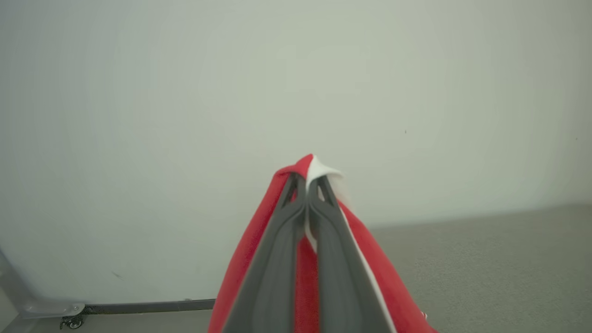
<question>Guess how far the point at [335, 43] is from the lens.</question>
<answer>0.428 m</answer>
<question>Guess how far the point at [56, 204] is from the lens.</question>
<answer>0.581 m</answer>
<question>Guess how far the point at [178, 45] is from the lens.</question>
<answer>0.430 m</answer>
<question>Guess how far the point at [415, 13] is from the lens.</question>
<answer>0.407 m</answer>
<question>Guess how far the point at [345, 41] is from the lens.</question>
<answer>0.427 m</answer>
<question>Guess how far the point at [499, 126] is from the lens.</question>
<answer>0.491 m</answer>
